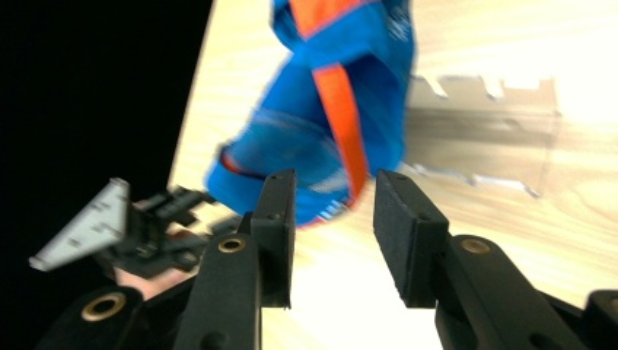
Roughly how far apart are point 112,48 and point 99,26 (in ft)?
0.214

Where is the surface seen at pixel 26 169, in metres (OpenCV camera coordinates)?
(-0.825, -0.018, 0.922)

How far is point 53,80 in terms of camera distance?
90.6cm

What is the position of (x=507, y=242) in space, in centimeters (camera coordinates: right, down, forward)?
(14.7, 4.9, 23.1)

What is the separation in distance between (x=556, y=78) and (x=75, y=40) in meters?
1.142

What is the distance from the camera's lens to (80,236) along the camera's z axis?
252mm

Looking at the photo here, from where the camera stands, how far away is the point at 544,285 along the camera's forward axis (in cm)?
21.5

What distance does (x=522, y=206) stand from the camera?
22.7cm

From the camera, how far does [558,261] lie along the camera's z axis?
210 millimetres

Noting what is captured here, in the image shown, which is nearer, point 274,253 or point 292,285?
point 274,253

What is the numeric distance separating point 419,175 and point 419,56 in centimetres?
11.5

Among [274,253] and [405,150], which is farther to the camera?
[405,150]

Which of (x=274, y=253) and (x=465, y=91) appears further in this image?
(x=465, y=91)

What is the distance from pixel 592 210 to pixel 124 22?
3.921 feet

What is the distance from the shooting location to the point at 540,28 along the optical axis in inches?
9.31

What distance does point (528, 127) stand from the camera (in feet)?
0.756

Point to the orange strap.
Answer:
(343, 110)

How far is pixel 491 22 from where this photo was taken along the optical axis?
0.852ft
